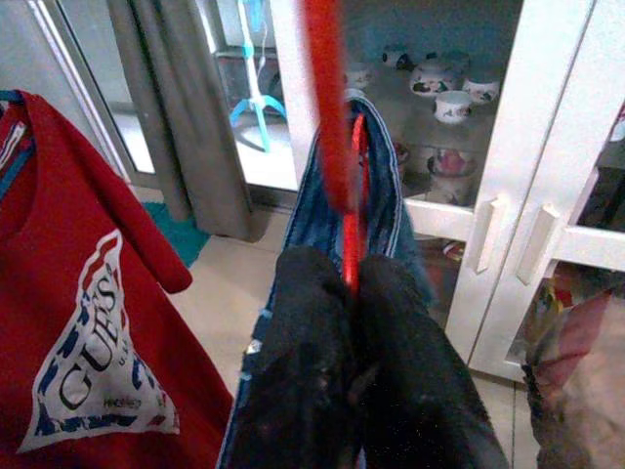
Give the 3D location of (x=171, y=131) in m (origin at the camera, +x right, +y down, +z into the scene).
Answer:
(-0.381, -0.266, 1.062)

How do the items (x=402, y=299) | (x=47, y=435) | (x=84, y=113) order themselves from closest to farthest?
(x=402, y=299), (x=47, y=435), (x=84, y=113)

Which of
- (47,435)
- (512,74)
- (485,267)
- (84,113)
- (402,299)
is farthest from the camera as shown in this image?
(84,113)

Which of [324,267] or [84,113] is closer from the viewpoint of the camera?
[324,267]

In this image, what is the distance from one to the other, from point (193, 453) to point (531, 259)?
0.55 m

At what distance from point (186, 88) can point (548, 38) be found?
779mm

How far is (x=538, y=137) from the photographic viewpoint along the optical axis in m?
0.49

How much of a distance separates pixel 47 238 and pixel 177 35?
691 mm

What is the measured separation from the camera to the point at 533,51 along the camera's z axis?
0.44 meters

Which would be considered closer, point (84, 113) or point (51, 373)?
point (51, 373)

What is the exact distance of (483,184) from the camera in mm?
550

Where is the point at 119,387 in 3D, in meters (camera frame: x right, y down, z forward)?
(-0.196, 0.161, 0.399)

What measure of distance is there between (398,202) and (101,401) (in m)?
0.38

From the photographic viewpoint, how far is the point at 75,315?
0.36m

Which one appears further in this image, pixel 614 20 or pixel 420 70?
pixel 420 70

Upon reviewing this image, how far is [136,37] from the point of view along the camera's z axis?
35.75 inches

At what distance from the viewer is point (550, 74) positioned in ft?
1.47

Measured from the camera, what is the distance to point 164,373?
0.49 meters

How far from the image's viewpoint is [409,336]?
65 mm

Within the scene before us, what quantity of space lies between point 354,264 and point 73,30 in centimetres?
160.2

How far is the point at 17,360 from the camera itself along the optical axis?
300 mm

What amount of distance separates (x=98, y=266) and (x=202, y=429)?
283mm

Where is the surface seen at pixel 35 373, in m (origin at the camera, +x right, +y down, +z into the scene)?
(-0.220, 0.115, 0.313)
